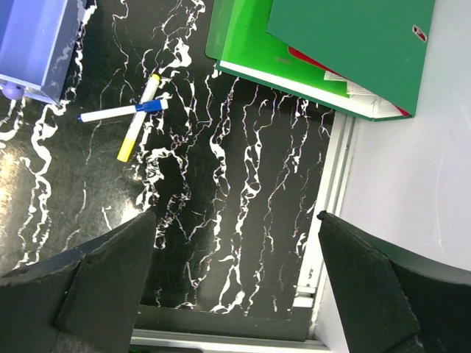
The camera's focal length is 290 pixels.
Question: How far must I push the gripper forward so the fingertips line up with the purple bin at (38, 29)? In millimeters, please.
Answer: Close to 281mm.

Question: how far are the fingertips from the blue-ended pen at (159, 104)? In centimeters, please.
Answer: Distance is 26.5cm.

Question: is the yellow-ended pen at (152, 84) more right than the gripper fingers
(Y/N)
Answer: N

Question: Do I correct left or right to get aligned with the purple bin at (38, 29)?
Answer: Looks like left.

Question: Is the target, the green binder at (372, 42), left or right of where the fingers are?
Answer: The answer is right.

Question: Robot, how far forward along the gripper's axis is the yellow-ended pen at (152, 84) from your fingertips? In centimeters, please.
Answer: That'd be 26.4cm.

